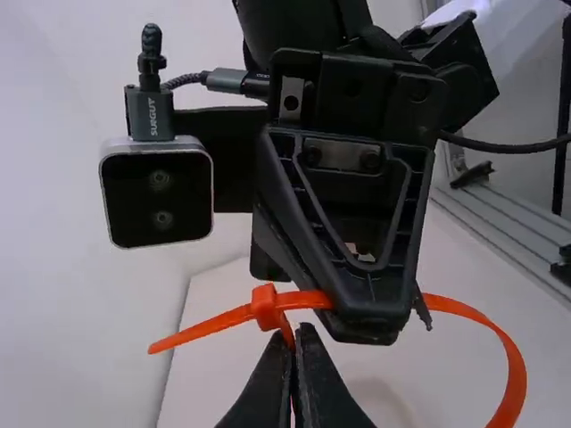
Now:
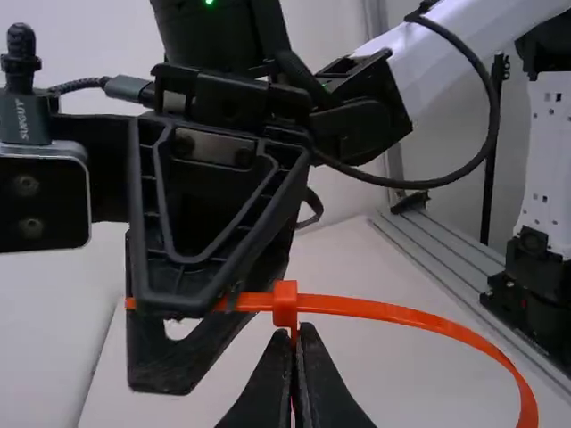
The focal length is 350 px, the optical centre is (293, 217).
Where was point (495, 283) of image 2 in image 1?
[567, 252]
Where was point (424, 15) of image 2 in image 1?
out of view
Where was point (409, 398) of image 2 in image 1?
[477, 368]
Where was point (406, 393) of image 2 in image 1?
[474, 364]
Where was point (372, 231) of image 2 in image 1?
[432, 207]
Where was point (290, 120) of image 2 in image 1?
moved
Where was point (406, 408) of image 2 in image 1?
[474, 378]
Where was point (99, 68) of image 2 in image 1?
hidden
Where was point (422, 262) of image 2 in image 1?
[487, 236]
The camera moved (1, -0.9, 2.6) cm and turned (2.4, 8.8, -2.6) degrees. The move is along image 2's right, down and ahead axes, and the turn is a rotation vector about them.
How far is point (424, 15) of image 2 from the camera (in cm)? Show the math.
In image 1: out of view, so can't triangulate
Depth: about 24.3 cm
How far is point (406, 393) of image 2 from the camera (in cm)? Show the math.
In image 1: (474, 364)
Lens distortion: small
With the camera's turn undone = (474, 364) rotated by (-2.4, -8.8, 2.6) degrees = (406, 378)
Shift in y = 378 - 393 = -15 px
Pixels from centre = 378 - 217 = 161 px
Depth = (focal length * move down - pixels from centre * move ahead) / shift = (350 * (-0.9) - 161 * 2.6) / (-15) = (-315 - 418.6) / (-15) = -733.6 / (-15) = 48.9 cm
